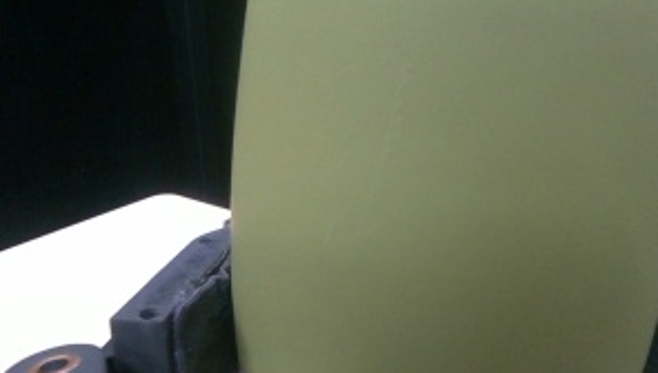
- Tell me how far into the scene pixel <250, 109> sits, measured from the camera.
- Maybe 6.5 centimetres.
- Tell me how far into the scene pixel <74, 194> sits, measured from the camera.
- Maybe 135.0 centimetres.
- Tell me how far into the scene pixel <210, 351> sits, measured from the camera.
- Maybe 7.7 centimetres.
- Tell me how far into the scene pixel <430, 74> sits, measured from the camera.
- Maybe 5.1 centimetres.
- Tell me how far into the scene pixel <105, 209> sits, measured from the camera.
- Maybe 144.9 centimetres.
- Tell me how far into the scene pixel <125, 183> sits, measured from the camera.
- Maybe 149.0 centimetres.
